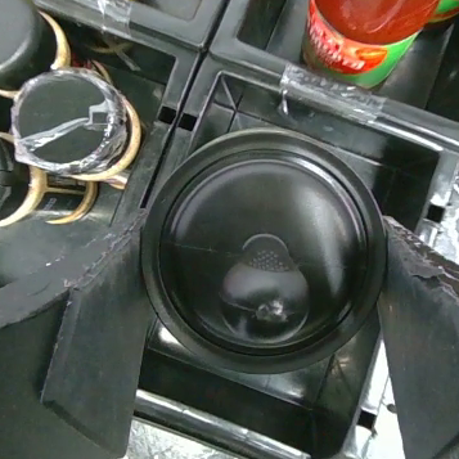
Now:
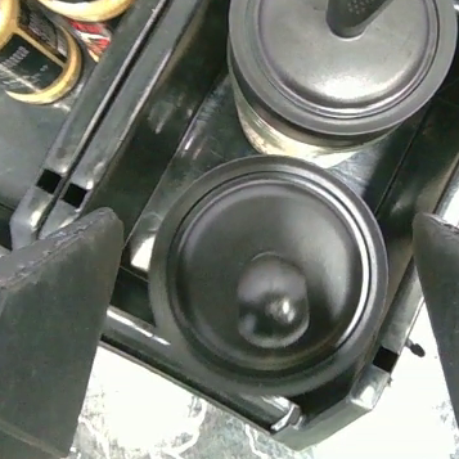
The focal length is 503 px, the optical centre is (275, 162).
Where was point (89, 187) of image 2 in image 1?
hidden
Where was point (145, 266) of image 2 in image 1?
[173, 346]
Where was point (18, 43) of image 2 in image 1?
[49, 196]
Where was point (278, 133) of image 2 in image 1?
hidden
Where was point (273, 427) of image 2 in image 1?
out of view
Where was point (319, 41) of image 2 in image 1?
hidden
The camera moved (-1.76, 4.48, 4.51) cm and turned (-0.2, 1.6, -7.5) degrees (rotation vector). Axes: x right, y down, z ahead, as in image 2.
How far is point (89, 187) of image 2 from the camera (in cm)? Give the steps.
In image 1: hidden, so can't triangulate
Estimated depth ≈ 15.9 cm
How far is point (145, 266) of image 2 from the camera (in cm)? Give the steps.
In image 1: (173, 346)
Lens distortion: small
Corrected for the turn = (173, 346) rotated by (0.2, -1.6, 7.5) degrees = (135, 329)
Disparity in y = 329 - 266 = 63 px
Pixels from centre = 329 - 162 = 167 px
Depth = (focal length × move down - pixels from centre × move ahead) / disparity = (503 × 4.48 - 167 × 4.51) / 63 = (2253.44 - 753.17) / 63 = 1500.27 / 63 = 23.8 cm
